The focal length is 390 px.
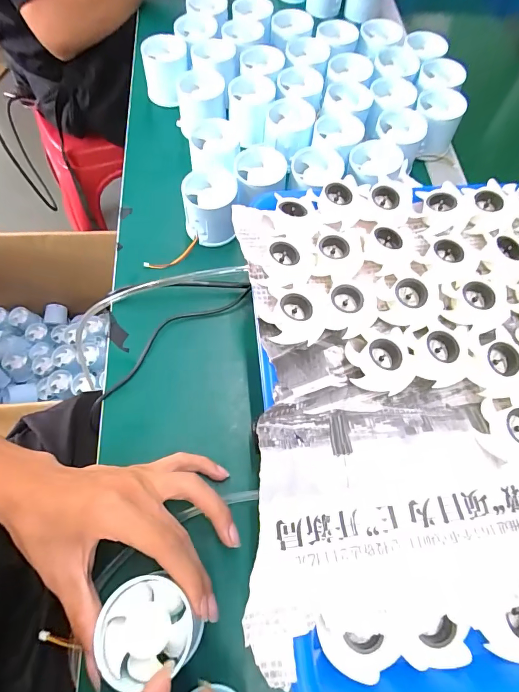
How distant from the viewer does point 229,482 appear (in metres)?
0.301

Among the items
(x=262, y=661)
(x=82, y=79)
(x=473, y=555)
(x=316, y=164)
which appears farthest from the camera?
(x=82, y=79)

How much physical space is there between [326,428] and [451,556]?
0.092 meters

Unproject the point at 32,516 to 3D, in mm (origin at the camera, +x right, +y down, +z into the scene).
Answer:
(-140, 105, 239)

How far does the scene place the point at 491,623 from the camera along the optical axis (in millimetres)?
196

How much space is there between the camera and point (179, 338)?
1.150 ft

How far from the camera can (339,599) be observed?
196mm

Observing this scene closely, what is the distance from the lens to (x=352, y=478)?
8.82 inches

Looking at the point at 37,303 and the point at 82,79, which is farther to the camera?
the point at 37,303

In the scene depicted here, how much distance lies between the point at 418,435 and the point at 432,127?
1.165 ft

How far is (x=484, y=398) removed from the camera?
247mm

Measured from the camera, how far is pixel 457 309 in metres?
0.270

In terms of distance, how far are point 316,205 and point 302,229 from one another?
31 mm

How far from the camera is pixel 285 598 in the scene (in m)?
0.192

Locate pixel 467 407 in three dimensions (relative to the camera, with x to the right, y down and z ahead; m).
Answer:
(0.132, 0.039, 0.246)

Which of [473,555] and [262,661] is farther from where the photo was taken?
[473,555]

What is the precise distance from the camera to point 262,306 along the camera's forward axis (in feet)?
0.860

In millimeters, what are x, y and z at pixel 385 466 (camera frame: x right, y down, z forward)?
(74, 70, 226)

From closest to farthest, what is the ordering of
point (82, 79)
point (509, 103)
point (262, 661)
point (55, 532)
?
point (262, 661), point (55, 532), point (82, 79), point (509, 103)

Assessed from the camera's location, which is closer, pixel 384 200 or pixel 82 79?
pixel 384 200

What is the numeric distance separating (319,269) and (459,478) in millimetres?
159

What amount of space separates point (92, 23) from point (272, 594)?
0.717 meters

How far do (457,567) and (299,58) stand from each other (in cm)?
52.1
